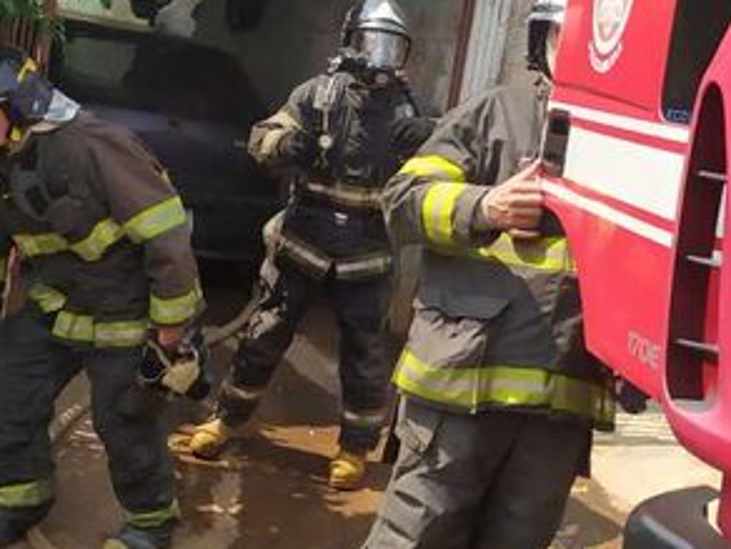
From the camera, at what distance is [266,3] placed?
10299 mm

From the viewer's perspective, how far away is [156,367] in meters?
4.34

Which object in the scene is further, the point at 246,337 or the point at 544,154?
the point at 246,337

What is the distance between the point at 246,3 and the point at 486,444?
7.45 m

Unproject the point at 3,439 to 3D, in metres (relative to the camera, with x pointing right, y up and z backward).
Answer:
(-1.09, -0.50, -4.38)

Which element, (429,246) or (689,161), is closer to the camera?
(689,161)

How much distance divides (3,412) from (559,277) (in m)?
1.94

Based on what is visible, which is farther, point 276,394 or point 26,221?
point 276,394

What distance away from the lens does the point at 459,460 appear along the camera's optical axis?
10.8 feet

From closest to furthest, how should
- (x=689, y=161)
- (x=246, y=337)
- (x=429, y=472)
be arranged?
(x=689, y=161), (x=429, y=472), (x=246, y=337)

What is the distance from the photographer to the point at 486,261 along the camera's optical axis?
130 inches

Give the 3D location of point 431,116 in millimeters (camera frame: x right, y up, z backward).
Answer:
(278, 658, -6114)

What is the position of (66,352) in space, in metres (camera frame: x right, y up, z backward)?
(-0.92, -0.24, -4.45)

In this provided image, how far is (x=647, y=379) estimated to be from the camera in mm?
2250

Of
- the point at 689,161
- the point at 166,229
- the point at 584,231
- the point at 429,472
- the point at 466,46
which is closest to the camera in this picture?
the point at 689,161

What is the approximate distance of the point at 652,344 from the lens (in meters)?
2.22

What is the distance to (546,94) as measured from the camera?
3410 millimetres

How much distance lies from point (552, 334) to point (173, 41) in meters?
5.65

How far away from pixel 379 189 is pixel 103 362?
1702mm

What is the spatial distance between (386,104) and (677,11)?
3419mm

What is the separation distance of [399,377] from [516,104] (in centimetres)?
70

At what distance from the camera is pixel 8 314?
4.50 m

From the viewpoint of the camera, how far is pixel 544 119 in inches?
129
